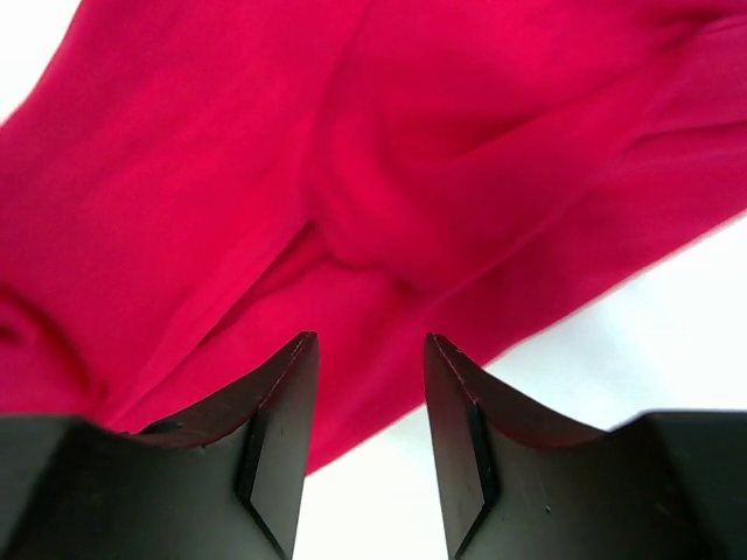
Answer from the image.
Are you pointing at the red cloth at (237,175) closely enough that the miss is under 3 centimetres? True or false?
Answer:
False
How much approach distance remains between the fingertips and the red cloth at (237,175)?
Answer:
6.9 centimetres
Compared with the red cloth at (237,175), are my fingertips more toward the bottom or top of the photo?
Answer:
Bottom
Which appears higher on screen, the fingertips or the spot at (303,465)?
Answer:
The fingertips
